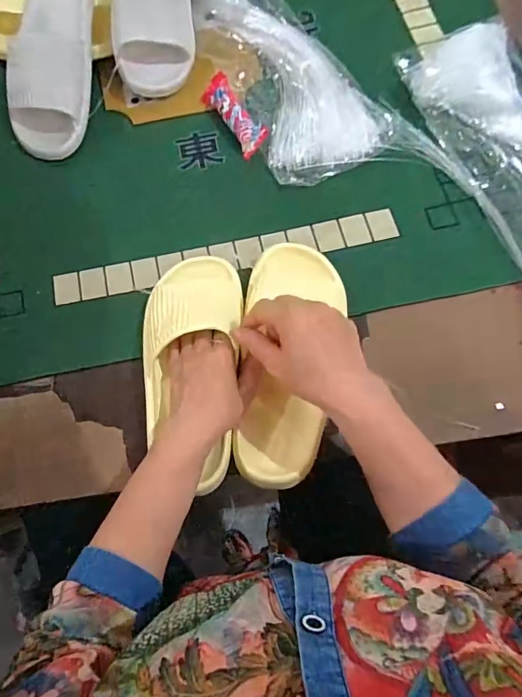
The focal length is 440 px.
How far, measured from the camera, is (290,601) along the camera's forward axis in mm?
268

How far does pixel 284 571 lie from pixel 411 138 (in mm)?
518

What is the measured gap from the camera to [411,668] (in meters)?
0.224

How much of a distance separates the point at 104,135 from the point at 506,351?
54.2 cm

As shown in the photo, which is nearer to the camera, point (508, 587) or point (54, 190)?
point (508, 587)

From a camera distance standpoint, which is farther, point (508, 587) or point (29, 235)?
point (29, 235)

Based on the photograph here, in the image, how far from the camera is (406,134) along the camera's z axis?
582mm

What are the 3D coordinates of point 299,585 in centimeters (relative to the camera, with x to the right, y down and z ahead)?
(2.3, 15.6, 27.7)

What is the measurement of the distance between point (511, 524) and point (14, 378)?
949mm

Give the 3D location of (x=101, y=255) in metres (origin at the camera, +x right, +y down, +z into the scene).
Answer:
(-0.195, -0.107, 0.516)

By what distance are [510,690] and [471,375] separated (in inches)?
12.82

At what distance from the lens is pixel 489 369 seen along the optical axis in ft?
1.585

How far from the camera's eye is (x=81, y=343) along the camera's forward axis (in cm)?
46.6

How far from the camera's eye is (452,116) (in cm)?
58.7

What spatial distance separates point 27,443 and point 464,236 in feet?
1.735

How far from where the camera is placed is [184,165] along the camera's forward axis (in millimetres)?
571

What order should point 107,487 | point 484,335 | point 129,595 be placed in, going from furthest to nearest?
point 484,335, point 107,487, point 129,595

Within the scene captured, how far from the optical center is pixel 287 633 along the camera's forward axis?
240 millimetres

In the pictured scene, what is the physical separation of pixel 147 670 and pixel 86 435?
252 mm

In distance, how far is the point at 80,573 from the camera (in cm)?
30.4

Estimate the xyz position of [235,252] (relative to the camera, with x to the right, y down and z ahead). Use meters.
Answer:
(-0.035, -0.107, 0.521)

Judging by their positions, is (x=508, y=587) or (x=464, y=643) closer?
(x=464, y=643)

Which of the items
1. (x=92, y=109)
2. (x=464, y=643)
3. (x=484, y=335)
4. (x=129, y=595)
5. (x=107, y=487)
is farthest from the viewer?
(x=92, y=109)
